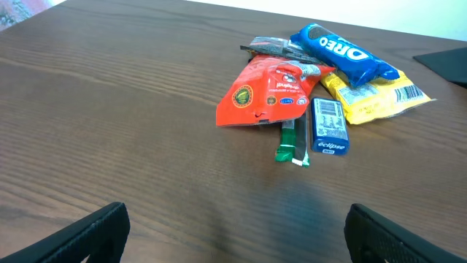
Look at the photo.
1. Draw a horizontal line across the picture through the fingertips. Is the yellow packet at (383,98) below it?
No.
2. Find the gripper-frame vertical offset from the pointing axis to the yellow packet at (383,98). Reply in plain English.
The gripper's vertical error to the yellow packet at (383,98), expressed in its own frame, is 2.0 cm down.
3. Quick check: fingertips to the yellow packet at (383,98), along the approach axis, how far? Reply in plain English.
The forward offset of the yellow packet at (383,98) from the gripper's fingertips along the approach axis is 21.6 cm.
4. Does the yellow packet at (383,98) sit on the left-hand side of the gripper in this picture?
No
